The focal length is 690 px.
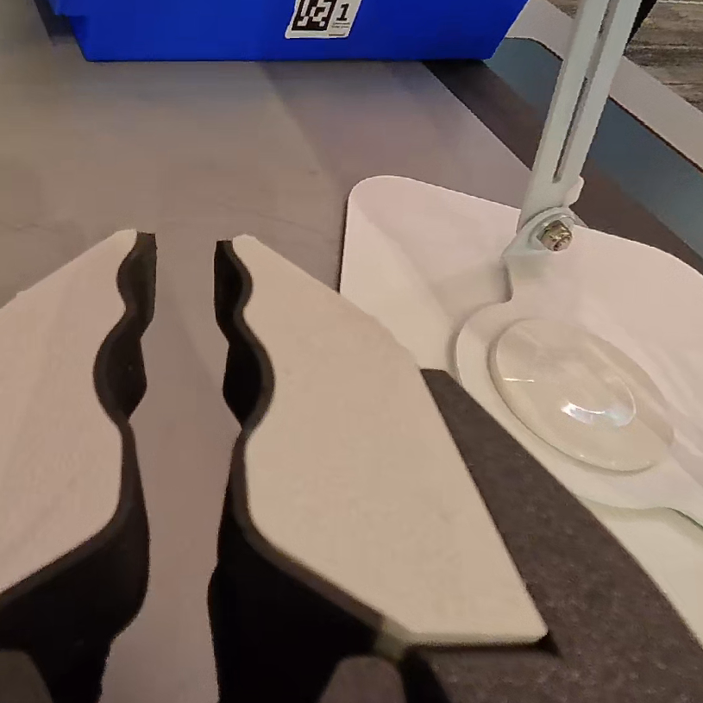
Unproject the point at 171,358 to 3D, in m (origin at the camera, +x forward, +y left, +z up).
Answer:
(0.223, 0.061, -0.002)

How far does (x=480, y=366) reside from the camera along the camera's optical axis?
26.3 cm

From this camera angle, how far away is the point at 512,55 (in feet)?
1.597

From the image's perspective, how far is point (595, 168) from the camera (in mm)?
410

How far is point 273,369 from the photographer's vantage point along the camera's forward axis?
93 millimetres

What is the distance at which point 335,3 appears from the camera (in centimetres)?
36.5

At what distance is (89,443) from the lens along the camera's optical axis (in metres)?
0.077

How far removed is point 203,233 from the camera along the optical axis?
0.270 meters

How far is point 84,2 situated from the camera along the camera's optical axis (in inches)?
11.47

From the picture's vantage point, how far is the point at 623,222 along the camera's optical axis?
1.241ft
